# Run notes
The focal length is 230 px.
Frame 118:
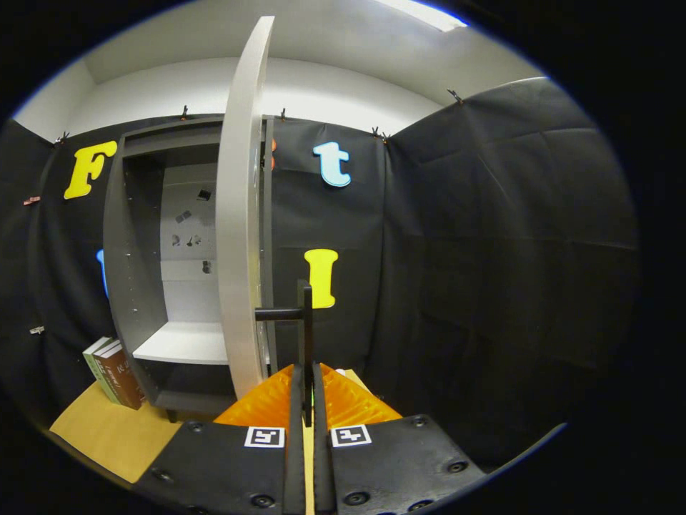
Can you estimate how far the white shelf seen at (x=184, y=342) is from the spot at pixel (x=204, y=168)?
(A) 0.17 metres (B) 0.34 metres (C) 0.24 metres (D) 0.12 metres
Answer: C
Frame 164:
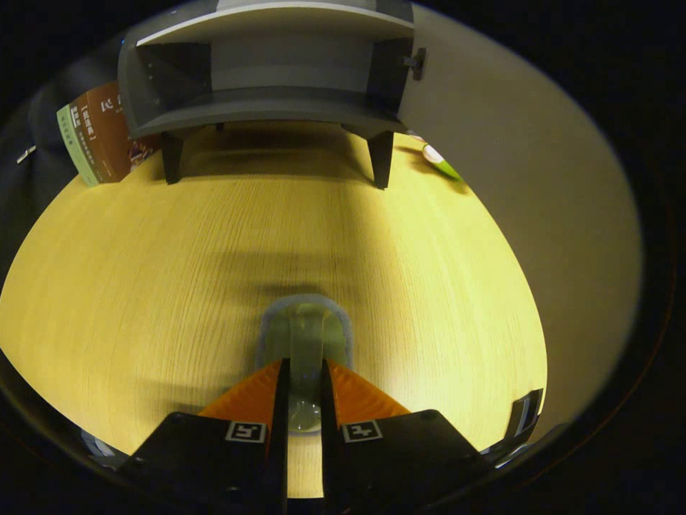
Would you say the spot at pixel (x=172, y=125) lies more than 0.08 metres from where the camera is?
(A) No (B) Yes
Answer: B
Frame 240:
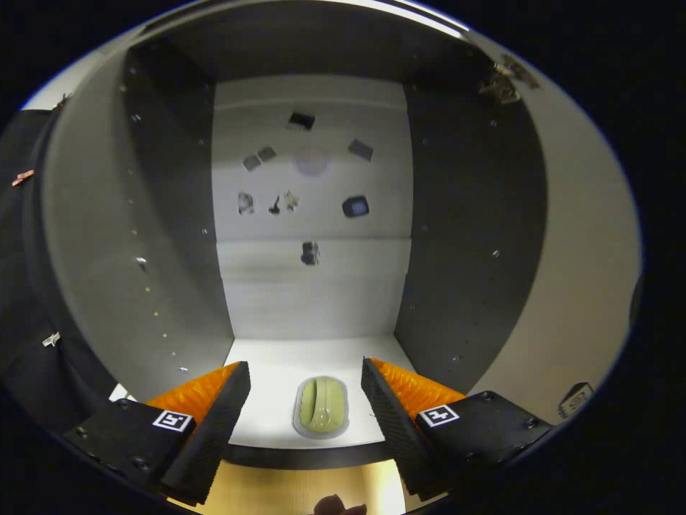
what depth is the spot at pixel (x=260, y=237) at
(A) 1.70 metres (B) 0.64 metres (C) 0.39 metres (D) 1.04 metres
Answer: C
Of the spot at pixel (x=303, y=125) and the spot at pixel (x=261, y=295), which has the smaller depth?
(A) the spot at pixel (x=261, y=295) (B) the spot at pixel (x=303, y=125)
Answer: B
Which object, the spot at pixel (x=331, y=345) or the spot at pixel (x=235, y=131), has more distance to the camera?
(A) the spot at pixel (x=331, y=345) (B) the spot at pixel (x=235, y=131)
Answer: A
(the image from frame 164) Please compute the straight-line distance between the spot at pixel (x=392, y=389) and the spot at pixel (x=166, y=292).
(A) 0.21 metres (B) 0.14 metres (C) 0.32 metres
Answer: B
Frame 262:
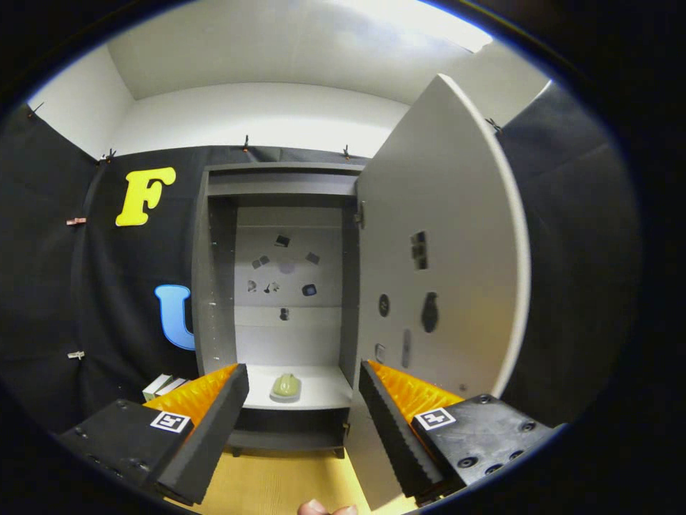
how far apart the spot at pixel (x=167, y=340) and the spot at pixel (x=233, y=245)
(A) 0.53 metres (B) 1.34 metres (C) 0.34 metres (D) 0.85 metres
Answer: A
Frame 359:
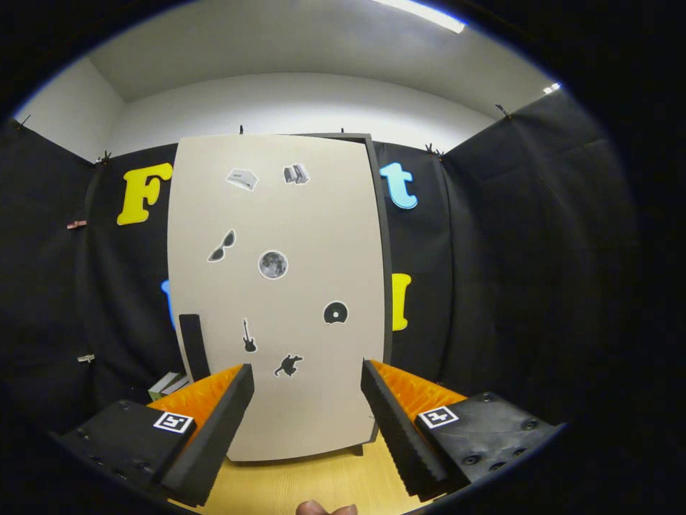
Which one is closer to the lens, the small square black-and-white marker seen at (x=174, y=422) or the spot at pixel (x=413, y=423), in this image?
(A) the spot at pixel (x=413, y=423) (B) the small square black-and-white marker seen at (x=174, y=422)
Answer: B
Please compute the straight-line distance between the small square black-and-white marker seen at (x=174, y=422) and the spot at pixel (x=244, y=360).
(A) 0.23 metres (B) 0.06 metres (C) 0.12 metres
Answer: A
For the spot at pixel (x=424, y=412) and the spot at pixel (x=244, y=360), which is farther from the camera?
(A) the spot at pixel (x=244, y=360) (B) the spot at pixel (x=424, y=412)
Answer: A
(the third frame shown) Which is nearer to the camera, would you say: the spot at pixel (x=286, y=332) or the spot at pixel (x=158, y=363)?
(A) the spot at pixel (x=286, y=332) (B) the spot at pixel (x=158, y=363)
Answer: B
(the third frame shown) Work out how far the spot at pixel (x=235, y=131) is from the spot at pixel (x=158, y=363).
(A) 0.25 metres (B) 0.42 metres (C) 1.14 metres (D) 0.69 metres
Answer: B
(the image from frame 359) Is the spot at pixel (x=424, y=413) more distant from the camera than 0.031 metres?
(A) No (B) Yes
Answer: B
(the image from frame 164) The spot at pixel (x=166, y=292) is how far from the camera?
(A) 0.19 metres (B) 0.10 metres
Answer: B
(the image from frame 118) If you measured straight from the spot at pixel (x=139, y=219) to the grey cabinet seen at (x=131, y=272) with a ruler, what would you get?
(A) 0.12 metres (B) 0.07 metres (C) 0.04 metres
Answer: B
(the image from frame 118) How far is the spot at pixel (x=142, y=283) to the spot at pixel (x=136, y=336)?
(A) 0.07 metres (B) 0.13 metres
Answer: A
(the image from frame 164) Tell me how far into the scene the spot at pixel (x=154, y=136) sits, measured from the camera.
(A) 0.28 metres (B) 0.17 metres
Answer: B
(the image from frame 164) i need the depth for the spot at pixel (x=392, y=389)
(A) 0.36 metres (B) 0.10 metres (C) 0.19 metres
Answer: B
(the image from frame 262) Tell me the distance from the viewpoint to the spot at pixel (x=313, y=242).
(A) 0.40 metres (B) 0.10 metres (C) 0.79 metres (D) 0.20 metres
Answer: C
